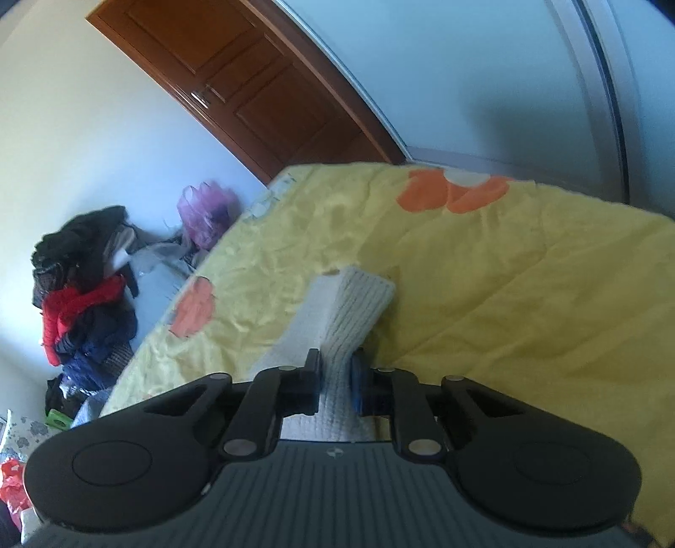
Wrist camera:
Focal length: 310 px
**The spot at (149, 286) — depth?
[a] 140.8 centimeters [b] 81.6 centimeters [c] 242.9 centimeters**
a

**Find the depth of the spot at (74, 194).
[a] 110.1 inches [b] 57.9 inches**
b

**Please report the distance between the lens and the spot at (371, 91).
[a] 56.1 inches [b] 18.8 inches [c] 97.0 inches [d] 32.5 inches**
d

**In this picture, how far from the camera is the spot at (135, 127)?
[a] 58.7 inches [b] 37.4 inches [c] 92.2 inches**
a

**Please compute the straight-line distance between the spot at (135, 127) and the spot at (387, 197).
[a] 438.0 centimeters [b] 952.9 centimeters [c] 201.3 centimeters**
c

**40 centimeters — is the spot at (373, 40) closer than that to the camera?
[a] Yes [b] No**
b

